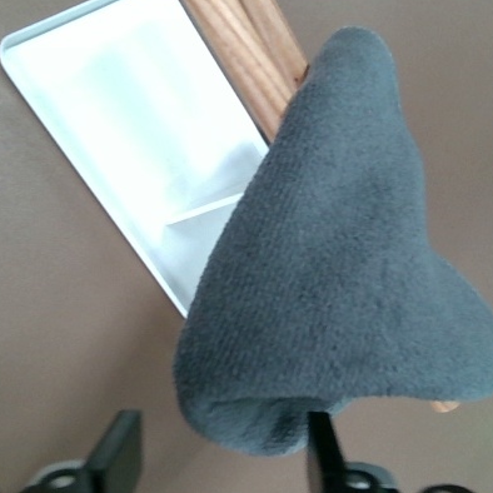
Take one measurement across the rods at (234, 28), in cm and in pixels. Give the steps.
True size ≈ 3.2 cm
Endpoints: (210, 43), (277, 4)
Apparent size = √((277 − 210)² + (43 − 4)²) = 78 px
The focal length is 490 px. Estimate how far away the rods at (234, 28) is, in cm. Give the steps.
Distance from the camera = focal length × true size / apparent size = 490 × 3.2 / 78 = 20.1 cm
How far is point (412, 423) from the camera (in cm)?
36.1
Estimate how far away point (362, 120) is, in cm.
16.9
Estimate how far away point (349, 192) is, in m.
0.156
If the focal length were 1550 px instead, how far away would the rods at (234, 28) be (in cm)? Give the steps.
Distance from the camera = focal length × true size / apparent size = 1550 × 3.2 / 78 = 63.6 cm
